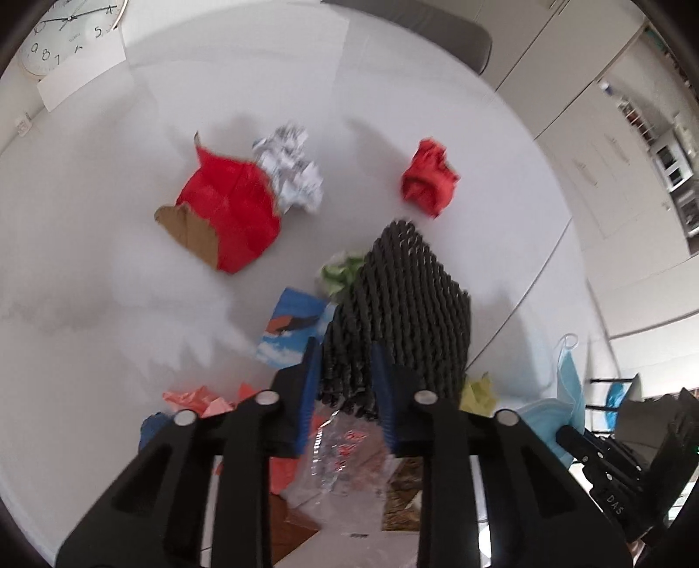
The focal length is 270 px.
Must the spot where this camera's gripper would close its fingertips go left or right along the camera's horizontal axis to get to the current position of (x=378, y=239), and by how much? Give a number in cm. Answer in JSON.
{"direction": "right", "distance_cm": 2.0}

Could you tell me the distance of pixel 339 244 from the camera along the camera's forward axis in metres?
0.209

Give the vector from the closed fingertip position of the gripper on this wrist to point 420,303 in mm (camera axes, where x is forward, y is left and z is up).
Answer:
(22, -44, 24)

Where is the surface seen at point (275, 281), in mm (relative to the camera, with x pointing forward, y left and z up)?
(190, 49, 3)

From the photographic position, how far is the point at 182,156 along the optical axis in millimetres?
201

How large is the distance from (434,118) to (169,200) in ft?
1.053

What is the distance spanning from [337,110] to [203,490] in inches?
12.83

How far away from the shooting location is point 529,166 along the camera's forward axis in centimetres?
31.7

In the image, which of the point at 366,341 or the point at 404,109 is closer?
the point at 366,341

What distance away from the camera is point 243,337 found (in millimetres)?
175

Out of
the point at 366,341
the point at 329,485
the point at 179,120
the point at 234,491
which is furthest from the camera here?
the point at 179,120

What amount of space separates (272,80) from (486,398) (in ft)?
1.325

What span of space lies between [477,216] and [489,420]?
0.238m

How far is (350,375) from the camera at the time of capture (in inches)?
4.72

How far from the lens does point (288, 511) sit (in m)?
0.136

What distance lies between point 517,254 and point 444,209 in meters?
0.103

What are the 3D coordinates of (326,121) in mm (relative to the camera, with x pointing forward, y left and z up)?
(246, 19, 172)

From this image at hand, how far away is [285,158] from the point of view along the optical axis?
6.50 inches

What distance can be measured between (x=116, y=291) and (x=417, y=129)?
0.347m

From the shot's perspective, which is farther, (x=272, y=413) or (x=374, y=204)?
(x=374, y=204)

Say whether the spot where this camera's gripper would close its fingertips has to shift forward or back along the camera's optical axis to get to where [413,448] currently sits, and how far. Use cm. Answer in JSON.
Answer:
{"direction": "back", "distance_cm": 6.7}

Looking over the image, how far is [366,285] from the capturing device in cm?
14.1

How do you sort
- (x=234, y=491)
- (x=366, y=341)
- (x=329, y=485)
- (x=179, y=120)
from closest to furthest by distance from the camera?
(x=234, y=491) → (x=366, y=341) → (x=329, y=485) → (x=179, y=120)

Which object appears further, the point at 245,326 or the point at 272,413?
the point at 245,326

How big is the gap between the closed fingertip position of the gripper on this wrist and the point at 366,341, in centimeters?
1.4

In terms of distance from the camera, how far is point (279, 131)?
0.562 ft

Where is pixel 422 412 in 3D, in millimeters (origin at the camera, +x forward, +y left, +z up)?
(70, -23, -37)
